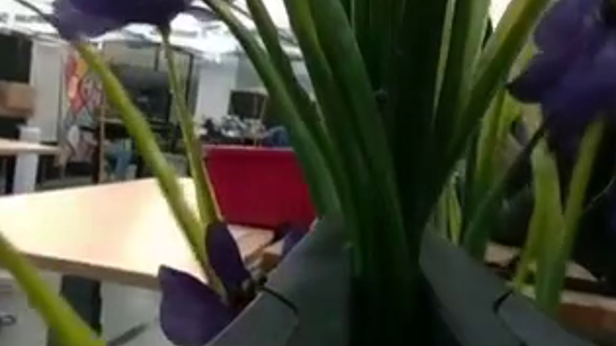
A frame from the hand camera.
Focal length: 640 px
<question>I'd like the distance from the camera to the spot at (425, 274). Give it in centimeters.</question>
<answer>Its depth is about 8.2 cm.</answer>
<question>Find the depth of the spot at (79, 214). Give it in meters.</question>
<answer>Maybe 1.605 m.</answer>
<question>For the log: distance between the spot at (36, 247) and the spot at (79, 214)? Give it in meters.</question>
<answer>About 0.429 m.</answer>
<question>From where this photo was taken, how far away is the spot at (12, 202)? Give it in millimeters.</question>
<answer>Depth: 1644 mm.</answer>
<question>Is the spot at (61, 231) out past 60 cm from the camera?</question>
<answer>Yes.</answer>
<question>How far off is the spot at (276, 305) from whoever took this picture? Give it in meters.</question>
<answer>Roughly 0.072 m from the viewpoint.</answer>
